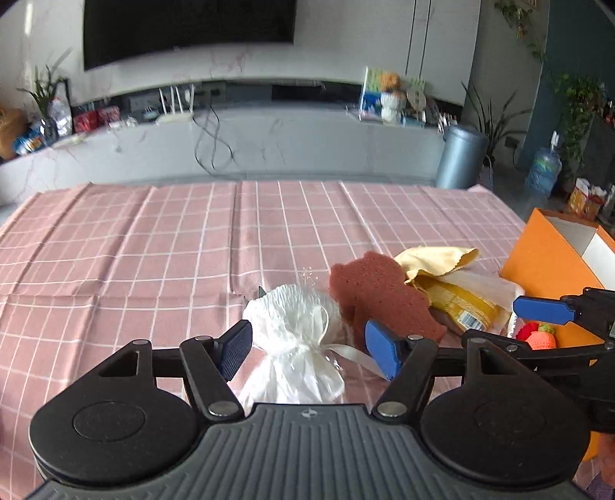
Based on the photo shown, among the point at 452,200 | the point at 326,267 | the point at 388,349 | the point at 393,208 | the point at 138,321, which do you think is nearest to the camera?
the point at 388,349

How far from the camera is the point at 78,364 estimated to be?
0.197 meters

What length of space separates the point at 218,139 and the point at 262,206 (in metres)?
1.126

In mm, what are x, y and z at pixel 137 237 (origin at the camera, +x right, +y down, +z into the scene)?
(-242, -28, 349)

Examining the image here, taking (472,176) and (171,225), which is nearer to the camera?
(171,225)

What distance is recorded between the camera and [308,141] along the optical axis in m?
1.406

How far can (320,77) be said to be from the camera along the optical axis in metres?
1.392

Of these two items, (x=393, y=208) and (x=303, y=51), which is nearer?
(x=393, y=208)

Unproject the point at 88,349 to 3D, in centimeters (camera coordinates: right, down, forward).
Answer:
(-22.2, 9.2, 21.3)

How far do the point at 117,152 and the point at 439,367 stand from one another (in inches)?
68.54

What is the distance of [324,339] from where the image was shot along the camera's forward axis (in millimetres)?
189

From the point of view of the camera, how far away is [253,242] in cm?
35.6

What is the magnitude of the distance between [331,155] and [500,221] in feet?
3.754

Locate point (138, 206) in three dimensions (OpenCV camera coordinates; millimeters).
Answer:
(-285, -84, 411)

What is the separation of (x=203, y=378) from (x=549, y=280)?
13.10 inches

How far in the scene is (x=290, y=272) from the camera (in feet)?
1.042

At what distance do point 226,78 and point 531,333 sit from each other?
5.566 ft

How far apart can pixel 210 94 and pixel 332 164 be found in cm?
81.4

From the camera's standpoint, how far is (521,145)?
5.751 ft

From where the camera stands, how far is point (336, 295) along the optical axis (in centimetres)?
24.7

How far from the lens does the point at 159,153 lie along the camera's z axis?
1322 millimetres

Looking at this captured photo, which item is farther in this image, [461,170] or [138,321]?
[461,170]

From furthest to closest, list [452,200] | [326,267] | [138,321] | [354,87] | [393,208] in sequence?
[354,87]
[452,200]
[393,208]
[326,267]
[138,321]
